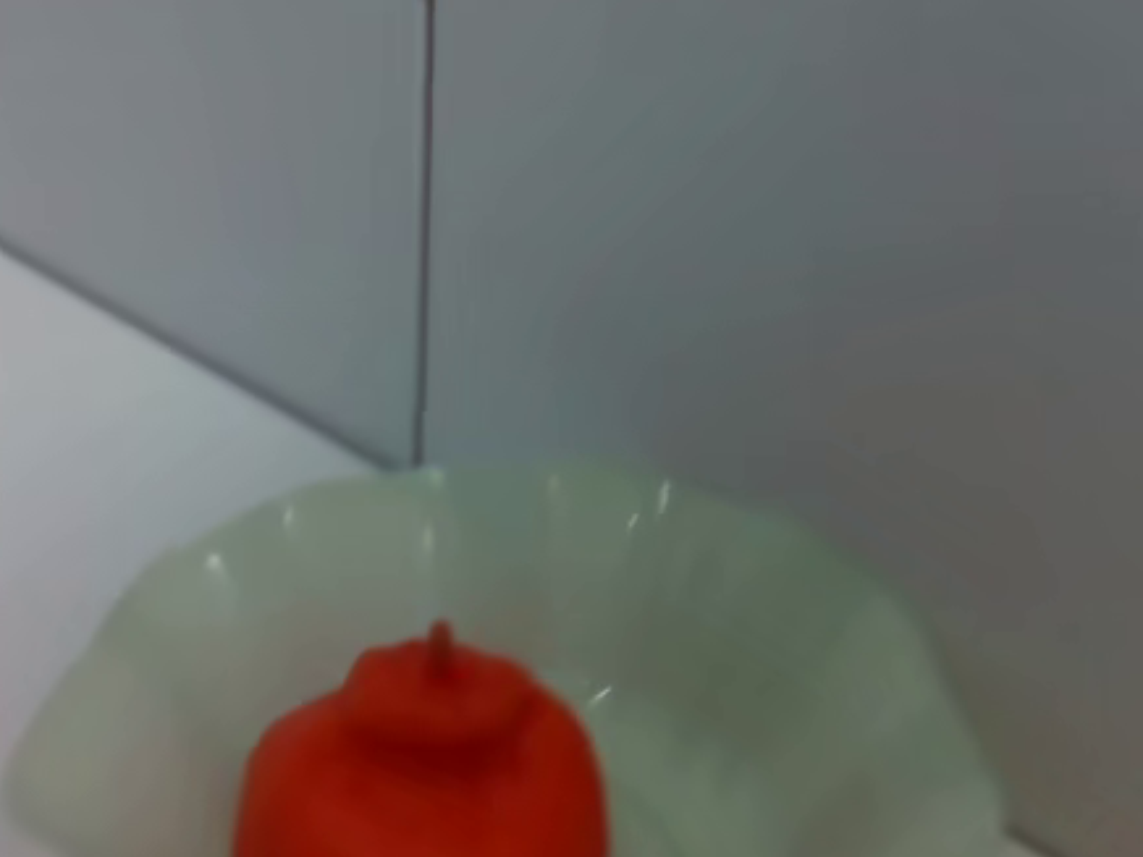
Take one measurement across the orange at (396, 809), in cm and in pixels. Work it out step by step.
True span ≈ 8.4 cm
Endpoints: (239, 809), (606, 809)
Span in pixels = 606 − 239 = 367 px
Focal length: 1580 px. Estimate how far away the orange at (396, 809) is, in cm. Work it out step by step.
Distance from the camera = focal length × true span ÷ span in pixels = 1580 × 8.4 ÷ 367 = 36.2 cm
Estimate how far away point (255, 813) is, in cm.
35.9
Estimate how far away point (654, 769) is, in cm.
43.2
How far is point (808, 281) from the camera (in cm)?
40.5
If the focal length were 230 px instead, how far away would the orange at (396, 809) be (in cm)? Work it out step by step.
Distance from the camera = focal length × true span ÷ span in pixels = 230 × 8.4 ÷ 367 = 5.3 cm
